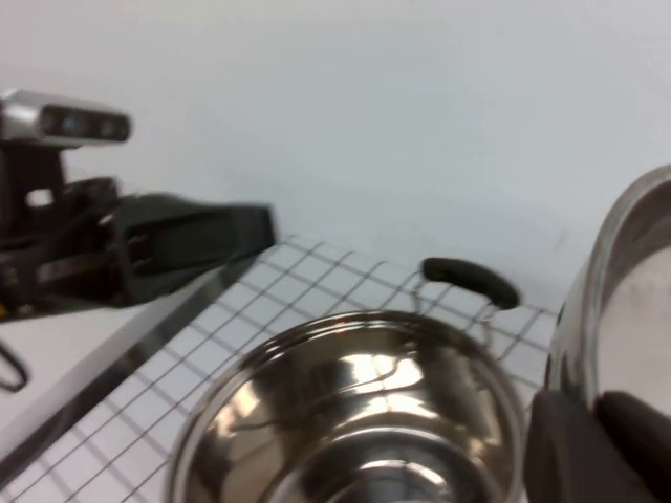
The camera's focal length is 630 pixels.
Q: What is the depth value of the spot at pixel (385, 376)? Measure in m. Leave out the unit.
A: 0.503
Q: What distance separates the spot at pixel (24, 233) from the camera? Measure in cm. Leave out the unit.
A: 29.4
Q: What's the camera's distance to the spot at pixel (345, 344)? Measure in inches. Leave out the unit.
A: 19.6
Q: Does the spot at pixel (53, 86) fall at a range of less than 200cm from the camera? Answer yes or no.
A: yes
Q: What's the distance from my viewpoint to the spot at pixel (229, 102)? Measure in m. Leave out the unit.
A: 0.747
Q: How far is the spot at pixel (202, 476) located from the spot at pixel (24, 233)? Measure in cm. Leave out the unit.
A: 23.4
